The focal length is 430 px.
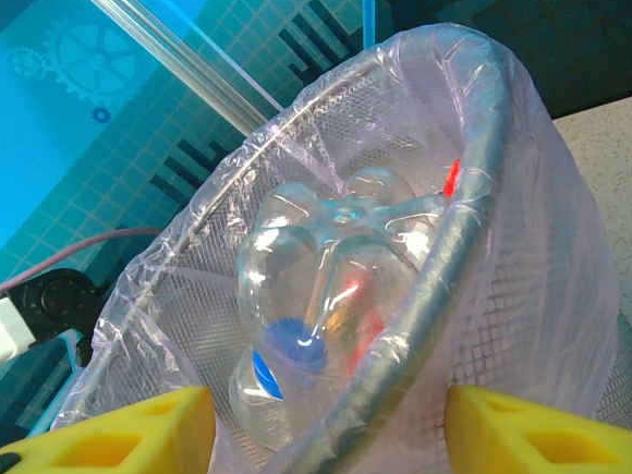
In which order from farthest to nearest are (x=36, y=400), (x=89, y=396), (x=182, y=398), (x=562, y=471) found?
(x=36, y=400)
(x=89, y=396)
(x=182, y=398)
(x=562, y=471)

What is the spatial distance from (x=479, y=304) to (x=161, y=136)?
2.558ft

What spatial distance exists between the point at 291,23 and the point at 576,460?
65.6cm

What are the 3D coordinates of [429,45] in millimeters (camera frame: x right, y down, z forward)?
(46, -77, 173)

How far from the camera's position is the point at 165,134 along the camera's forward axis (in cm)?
78.0

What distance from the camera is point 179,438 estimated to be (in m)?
0.072

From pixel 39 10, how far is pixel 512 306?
0.855 meters

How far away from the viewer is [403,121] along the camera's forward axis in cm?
22.1

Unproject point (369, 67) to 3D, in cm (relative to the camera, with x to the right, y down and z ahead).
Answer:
(2.7, -8.4, 21.3)

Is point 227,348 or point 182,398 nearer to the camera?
point 182,398

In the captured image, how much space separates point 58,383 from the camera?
665mm

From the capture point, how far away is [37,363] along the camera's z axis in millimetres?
653

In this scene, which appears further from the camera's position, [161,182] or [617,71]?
[161,182]

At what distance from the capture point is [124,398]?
0.236 m

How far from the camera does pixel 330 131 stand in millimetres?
263

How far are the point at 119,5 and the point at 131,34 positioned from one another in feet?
0.147

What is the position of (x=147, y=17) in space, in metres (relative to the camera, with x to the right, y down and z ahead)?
(-0.291, -0.378, 0.745)

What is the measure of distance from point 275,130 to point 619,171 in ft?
1.122

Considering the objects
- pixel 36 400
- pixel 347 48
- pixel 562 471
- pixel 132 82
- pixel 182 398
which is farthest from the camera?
pixel 132 82

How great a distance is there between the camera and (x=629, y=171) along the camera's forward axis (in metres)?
0.398

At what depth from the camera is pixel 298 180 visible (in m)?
0.291

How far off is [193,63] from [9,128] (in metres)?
0.316

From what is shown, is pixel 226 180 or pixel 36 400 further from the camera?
pixel 36 400
